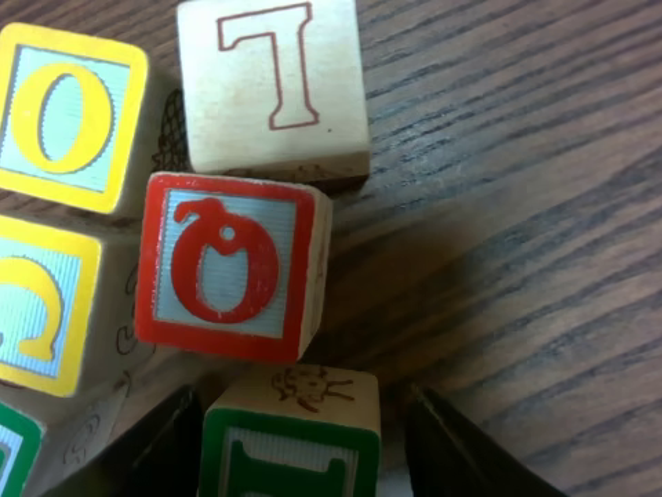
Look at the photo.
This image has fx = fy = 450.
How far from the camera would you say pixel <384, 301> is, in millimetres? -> ~101 millimetres
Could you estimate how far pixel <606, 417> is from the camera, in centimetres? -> ~9.8 centimetres
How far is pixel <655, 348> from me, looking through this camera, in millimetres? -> ~97 millimetres
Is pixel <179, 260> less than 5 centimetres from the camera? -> no
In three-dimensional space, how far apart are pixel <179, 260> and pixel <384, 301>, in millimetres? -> ~47 millimetres
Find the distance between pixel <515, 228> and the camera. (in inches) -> ~3.9 inches
